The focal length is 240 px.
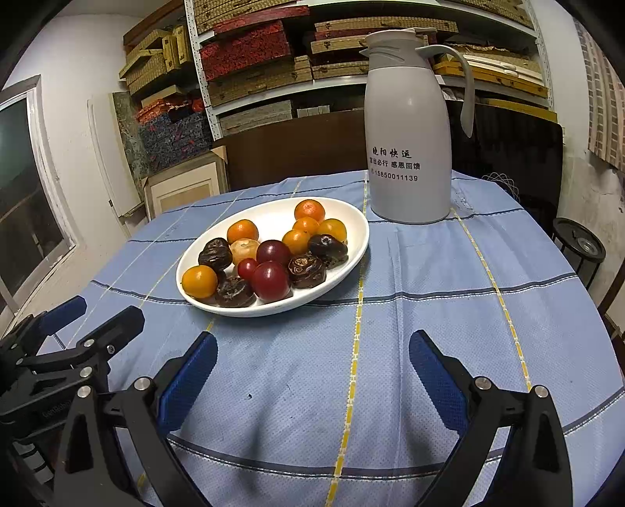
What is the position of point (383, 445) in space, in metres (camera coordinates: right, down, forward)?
(0.047, 0.122, 0.124)

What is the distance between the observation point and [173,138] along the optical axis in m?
1.14

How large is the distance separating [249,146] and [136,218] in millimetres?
885

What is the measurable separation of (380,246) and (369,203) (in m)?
0.14

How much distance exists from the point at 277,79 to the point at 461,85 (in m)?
0.89

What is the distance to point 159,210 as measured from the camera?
4.066ft

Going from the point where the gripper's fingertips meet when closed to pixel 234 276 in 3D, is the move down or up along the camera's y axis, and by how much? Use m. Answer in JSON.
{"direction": "up", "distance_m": 0.023}

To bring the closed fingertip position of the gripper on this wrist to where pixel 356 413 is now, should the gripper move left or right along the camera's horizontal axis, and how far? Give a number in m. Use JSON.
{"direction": "right", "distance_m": 0.030}

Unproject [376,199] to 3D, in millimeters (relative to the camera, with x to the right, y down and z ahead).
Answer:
(100, -108, 368)

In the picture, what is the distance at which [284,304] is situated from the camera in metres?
0.20

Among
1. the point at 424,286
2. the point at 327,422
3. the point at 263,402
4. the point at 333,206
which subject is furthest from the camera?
the point at 333,206

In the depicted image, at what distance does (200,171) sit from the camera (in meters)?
1.11

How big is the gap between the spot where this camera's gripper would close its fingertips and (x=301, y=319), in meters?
0.11

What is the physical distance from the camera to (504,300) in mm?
190

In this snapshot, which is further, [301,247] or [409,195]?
[409,195]

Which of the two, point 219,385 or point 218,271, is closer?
point 219,385

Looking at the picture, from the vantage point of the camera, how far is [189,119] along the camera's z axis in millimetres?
1070

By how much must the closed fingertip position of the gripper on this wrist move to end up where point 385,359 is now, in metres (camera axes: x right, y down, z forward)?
(0.058, 0.040, 0.052)

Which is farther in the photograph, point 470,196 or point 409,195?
point 470,196

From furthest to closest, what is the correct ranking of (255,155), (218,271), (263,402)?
(255,155) → (218,271) → (263,402)

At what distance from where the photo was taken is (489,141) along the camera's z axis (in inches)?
31.26

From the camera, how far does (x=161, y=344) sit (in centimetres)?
22.9

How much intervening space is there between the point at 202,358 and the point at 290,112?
3.963ft

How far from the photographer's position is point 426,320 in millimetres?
201

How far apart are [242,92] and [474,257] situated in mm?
1195

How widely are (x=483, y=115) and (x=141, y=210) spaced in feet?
6.58

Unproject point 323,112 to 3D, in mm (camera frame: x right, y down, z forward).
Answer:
(46, -740, 986)
